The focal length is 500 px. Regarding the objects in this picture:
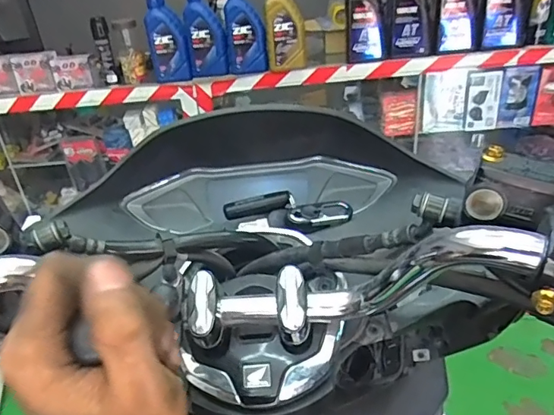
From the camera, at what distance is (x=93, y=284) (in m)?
0.204

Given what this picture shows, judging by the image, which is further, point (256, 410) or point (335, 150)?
point (335, 150)

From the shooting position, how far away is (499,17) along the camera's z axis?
1.442 meters

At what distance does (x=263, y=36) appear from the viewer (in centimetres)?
149.2

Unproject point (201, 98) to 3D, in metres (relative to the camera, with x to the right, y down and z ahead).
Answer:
(-0.235, -0.336, 1.571)

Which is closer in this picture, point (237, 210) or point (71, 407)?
point (71, 407)

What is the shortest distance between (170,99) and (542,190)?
1.428 m

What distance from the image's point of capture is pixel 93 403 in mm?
200

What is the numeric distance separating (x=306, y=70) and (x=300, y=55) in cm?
6.3

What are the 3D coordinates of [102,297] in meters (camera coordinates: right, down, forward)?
(-0.072, 0.037, 0.201)

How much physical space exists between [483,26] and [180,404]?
4.895 ft

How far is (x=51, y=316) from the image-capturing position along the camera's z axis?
0.205 m

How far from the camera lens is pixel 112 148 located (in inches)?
66.40

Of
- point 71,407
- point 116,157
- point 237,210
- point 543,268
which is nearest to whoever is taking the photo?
point 71,407

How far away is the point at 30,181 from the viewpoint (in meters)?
2.101

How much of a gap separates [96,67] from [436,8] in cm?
103.0

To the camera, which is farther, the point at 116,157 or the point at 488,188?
the point at 116,157

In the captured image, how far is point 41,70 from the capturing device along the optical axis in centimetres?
157.0

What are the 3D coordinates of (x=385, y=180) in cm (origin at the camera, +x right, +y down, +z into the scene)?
(11.3, -2.7, 53.3)

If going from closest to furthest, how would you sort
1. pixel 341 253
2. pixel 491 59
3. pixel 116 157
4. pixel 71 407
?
pixel 71 407
pixel 341 253
pixel 491 59
pixel 116 157

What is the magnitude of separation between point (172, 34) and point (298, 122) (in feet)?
3.727

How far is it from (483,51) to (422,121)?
0.251 metres

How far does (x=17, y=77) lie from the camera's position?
158.1 centimetres
